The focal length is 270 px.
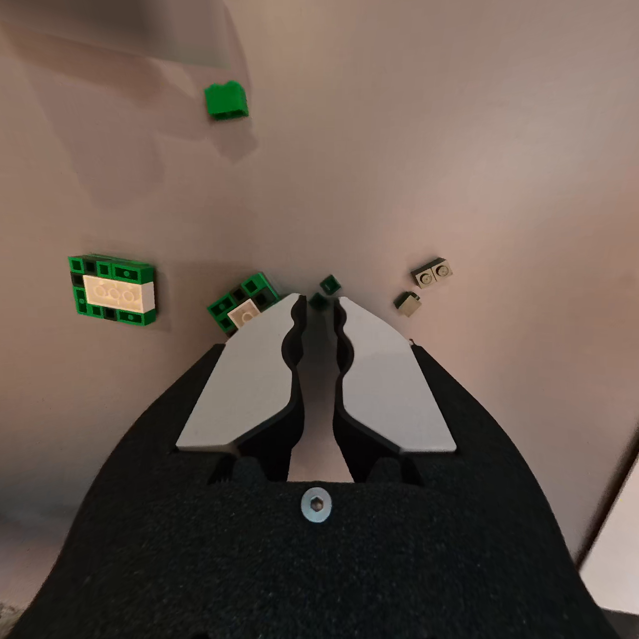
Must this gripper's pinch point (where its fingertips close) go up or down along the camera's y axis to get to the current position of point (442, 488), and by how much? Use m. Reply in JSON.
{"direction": "down", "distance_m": 0.045}

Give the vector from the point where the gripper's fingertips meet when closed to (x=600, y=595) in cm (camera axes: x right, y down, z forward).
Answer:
(19.6, 20.3, 4.4)

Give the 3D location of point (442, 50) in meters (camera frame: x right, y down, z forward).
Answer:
(0.051, -0.111, 0.110)

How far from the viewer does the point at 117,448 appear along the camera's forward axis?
0.204ft

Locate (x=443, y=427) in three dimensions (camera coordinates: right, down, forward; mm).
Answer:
(31, 27, 68)

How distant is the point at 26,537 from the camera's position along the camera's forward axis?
0.833 ft

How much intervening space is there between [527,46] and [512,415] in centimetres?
17.6

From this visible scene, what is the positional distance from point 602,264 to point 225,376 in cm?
17.6

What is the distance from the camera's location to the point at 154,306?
155 millimetres

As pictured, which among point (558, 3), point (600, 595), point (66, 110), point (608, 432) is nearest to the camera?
point (558, 3)

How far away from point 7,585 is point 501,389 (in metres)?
0.515

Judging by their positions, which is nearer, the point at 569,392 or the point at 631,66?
the point at 631,66

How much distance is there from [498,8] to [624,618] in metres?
0.387

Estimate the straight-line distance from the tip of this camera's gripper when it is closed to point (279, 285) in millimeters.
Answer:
26

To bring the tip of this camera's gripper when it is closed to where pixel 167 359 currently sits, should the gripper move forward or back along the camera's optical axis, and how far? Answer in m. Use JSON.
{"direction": "forward", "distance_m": 0.031}

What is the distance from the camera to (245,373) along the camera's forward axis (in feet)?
0.270

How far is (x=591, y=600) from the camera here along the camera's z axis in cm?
4.2

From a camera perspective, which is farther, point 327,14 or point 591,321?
point 591,321

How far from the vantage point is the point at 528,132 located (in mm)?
115

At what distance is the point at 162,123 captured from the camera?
13.1 centimetres

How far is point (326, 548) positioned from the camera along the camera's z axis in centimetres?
4.4

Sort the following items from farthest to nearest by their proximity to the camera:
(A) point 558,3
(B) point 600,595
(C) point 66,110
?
(B) point 600,595
(C) point 66,110
(A) point 558,3

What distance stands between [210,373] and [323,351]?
86 mm

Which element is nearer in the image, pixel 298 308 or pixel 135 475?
pixel 135 475

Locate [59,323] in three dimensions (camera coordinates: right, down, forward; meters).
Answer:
(-0.170, 0.003, 0.175)

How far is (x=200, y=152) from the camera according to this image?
5.24 inches

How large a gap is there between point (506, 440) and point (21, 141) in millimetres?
249
